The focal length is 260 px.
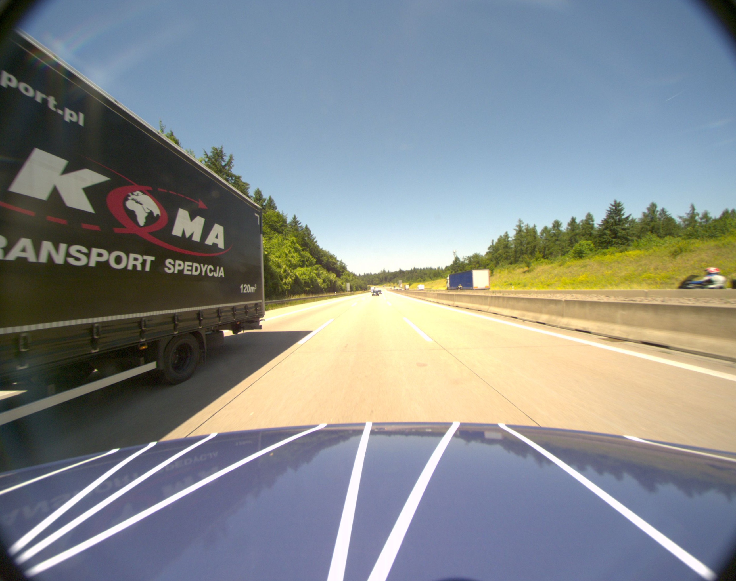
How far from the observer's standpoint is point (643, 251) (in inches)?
1361

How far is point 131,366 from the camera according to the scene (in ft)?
12.2

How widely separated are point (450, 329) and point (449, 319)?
11.2 ft

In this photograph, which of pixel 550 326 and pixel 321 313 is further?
pixel 321 313

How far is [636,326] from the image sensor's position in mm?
6616

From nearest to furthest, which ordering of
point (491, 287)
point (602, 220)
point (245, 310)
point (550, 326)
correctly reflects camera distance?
1. point (245, 310)
2. point (550, 326)
3. point (491, 287)
4. point (602, 220)

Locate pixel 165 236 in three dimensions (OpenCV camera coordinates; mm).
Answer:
(-3175, -881, 4033)

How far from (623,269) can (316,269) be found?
49.6 metres

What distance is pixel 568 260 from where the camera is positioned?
4932 cm

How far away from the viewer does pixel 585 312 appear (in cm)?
817

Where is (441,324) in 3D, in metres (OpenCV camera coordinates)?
(3.21, 1.40, 11.47)

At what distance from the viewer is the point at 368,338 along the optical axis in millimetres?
8839

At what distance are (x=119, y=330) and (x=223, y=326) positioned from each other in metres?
2.26

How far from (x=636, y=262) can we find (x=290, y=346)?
45862 mm

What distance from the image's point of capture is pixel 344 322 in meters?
13.1

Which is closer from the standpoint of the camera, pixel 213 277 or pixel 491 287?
pixel 213 277

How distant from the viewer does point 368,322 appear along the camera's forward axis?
12.9 meters

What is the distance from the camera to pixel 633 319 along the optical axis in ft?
22.0

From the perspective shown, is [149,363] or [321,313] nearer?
[149,363]

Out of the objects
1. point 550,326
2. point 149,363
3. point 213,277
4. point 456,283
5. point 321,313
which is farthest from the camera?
point 456,283

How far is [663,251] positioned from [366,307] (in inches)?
1495

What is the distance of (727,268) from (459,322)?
30.3m

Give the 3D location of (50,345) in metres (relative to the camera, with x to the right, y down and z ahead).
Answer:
(-3.16, 0.52, 2.56)
